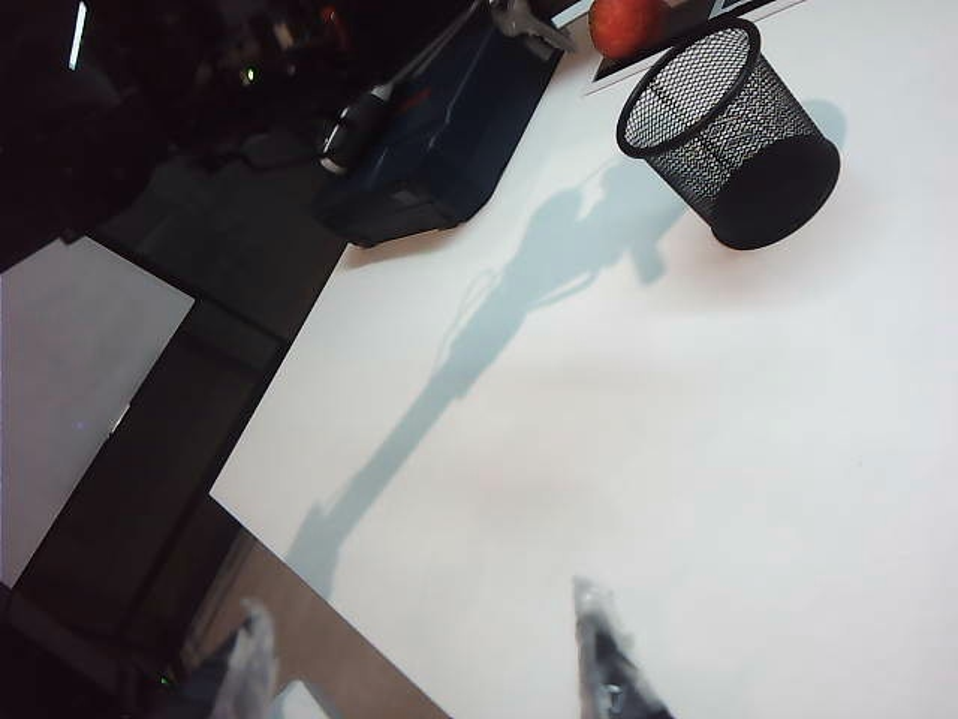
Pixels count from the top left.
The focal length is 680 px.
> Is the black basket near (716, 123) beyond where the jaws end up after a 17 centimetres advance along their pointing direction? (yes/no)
yes
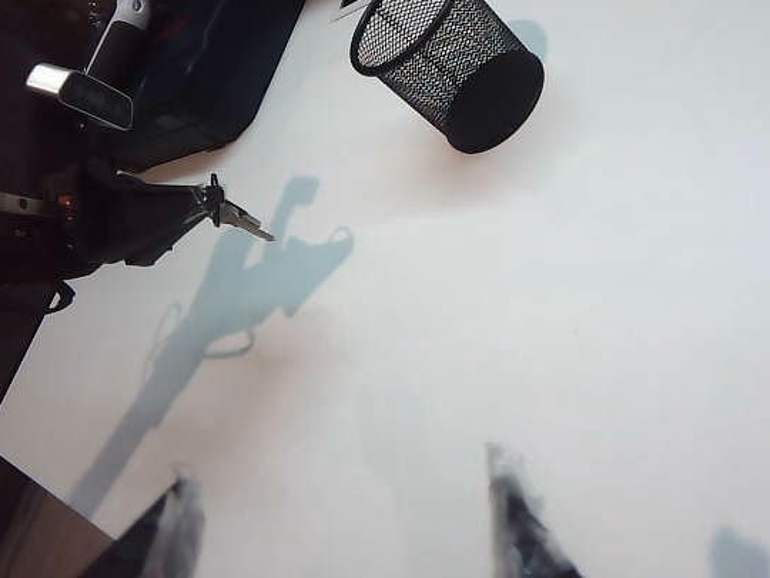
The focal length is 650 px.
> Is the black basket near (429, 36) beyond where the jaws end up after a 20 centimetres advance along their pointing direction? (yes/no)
yes
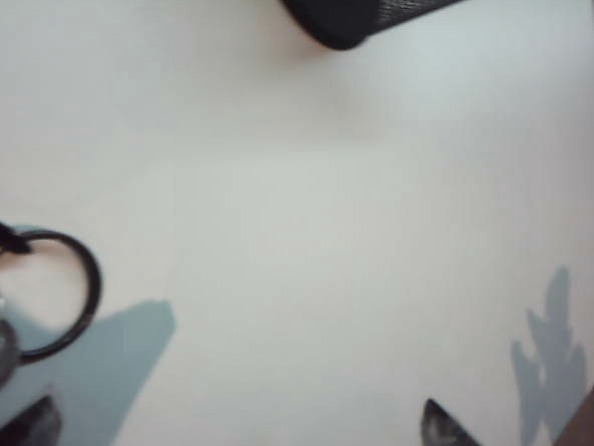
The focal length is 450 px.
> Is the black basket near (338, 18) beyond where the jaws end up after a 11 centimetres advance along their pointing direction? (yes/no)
yes
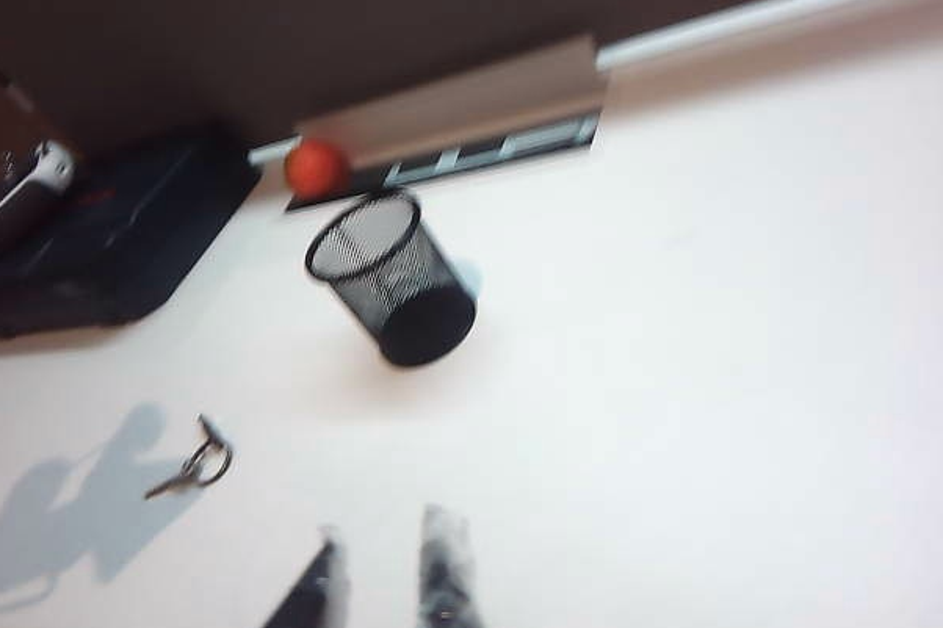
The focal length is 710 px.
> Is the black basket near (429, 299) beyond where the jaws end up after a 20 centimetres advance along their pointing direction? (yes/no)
yes
